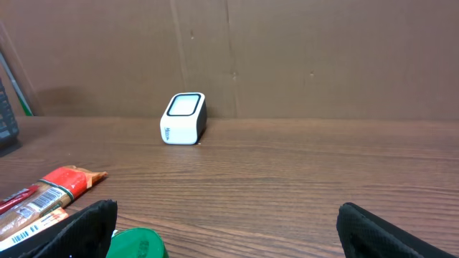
How far ahead of the fingertips is the packet located at column 66, row 183, measured along the gripper's pointing direction? Give it in mm.
Answer:
247 mm
In a straight line, how far is the barcode located at column 50, row 196 from the fingertips? Give it in mm.
Answer:
400 mm
So is the packet located at column 66, row 183 left of the fingers, or right of them?
Answer:
left
